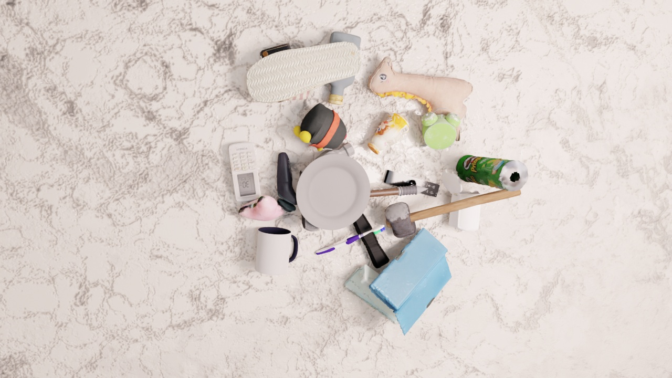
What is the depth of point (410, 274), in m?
1.173
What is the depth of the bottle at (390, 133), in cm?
117.7
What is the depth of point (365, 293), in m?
1.206
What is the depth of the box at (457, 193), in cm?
124.0
